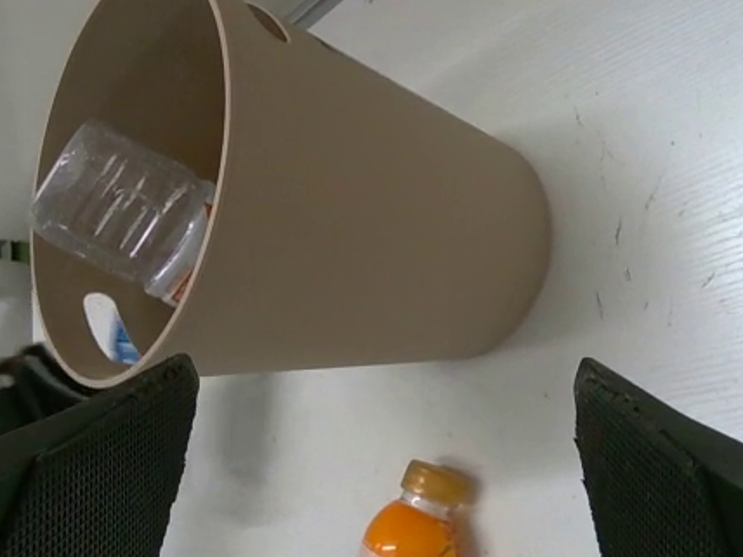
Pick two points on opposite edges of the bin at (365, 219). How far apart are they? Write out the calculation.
Physical size ≈ 27.3 cm
Opposite edges: (47, 123), (462, 359)
Apparent size = √((462 - 47)² + (359 - 123)²) = 477 px
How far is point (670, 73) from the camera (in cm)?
38.9
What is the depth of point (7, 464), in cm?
8.7
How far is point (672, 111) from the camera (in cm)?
38.7
